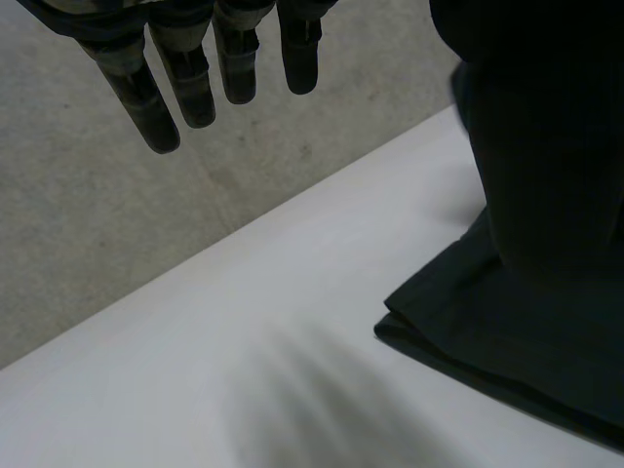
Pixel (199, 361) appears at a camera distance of 42.7 centimetres.
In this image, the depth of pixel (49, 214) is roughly 61.5 centimetres.
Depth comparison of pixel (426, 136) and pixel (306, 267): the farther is pixel (426, 136).
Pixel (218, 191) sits 73.1 centimetres from the camera.
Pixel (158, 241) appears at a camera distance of 69.6 centimetres.
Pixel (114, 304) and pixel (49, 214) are 18.2 centimetres apart.
